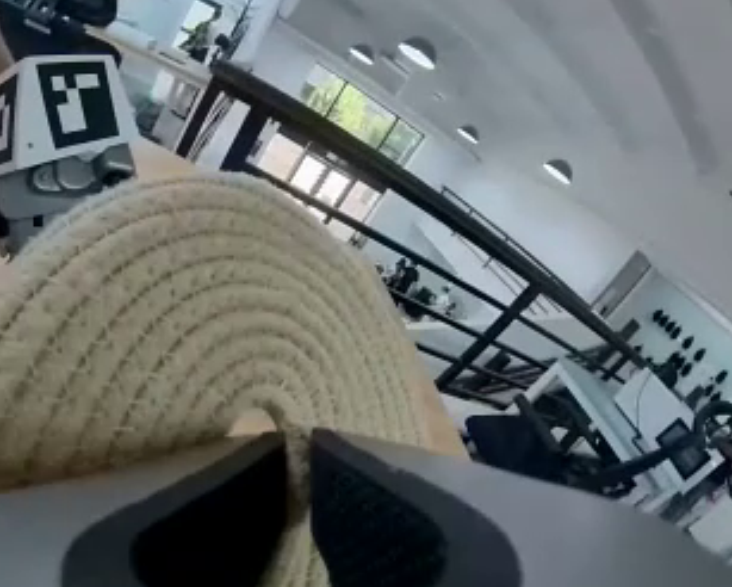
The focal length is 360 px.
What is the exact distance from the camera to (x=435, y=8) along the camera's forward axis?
4.634 m

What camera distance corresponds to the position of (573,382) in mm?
1695

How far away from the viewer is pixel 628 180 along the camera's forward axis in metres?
5.406

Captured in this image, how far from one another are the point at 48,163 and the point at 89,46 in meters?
1.056

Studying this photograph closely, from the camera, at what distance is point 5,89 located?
121mm

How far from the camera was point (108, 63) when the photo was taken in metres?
0.166

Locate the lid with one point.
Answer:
(160,297)

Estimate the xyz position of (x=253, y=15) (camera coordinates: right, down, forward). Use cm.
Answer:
(-145.5, -394.8, 407.3)

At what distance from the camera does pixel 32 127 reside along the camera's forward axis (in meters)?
0.129

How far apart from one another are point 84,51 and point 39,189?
107.7 centimetres

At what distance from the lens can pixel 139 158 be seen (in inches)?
27.26

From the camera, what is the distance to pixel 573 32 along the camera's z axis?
3.648 metres

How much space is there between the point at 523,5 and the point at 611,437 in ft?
15.838

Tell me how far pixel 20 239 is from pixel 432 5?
20.843ft

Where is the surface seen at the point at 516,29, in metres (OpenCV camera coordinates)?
(2.247, -3.578, 4.233)
